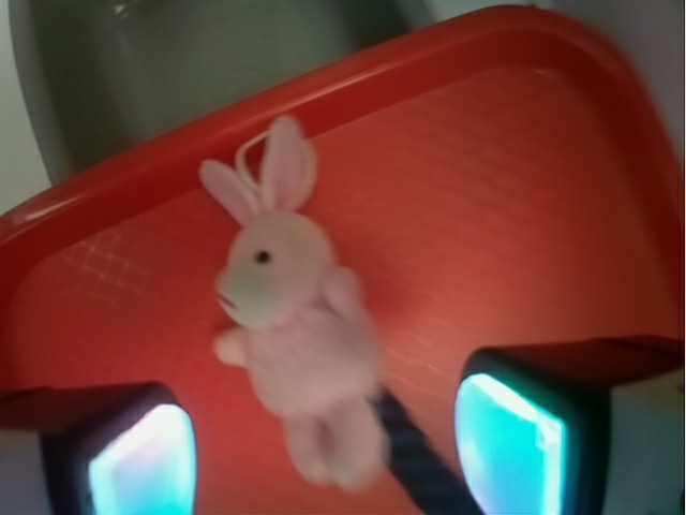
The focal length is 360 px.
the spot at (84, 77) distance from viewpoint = 141 mm
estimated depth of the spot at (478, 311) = 131 mm
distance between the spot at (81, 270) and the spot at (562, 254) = 182 mm
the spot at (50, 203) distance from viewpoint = 119 mm
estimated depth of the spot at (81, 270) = 126 mm
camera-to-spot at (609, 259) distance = 134 mm
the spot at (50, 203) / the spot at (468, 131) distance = 156 mm
